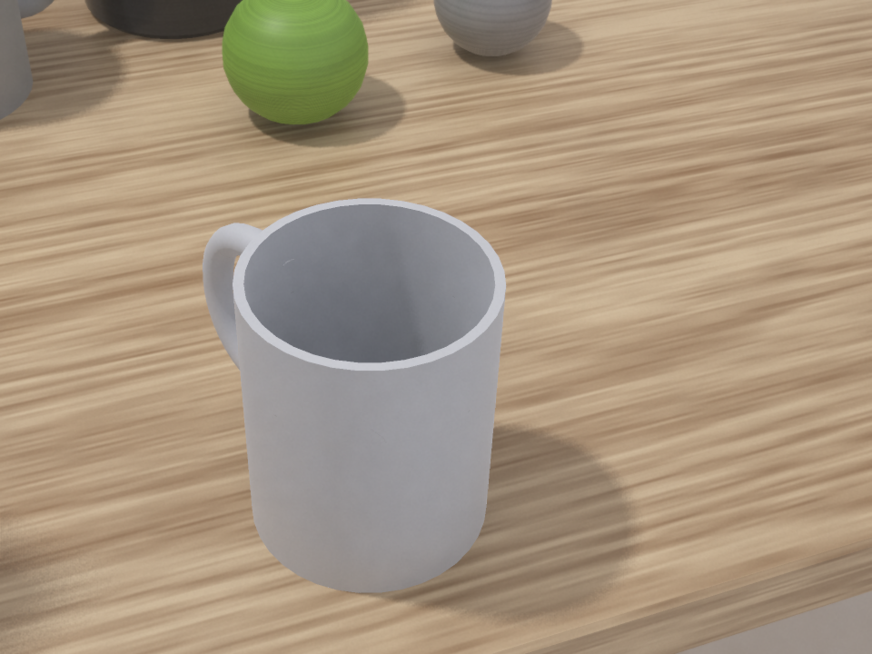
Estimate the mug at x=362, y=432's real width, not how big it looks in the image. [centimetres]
~7.4 centimetres
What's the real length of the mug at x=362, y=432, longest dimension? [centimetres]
~11.7 centimetres
